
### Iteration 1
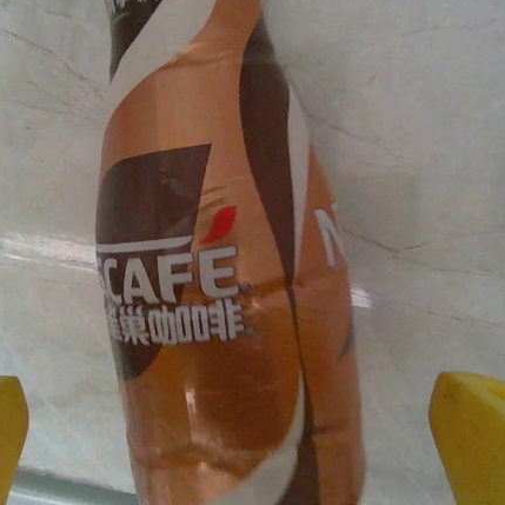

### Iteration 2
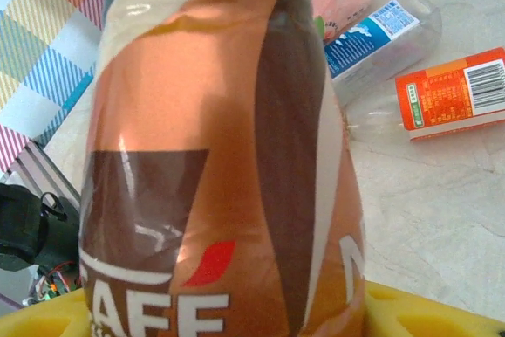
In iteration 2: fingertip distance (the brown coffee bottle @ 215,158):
5.1 centimeters.
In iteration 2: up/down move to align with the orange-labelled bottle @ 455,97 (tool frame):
Up 0.6 centimeters.
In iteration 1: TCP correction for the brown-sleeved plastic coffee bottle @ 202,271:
Left 0.5 centimeters and up 2.7 centimeters.
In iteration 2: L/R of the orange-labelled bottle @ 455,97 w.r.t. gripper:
Right.
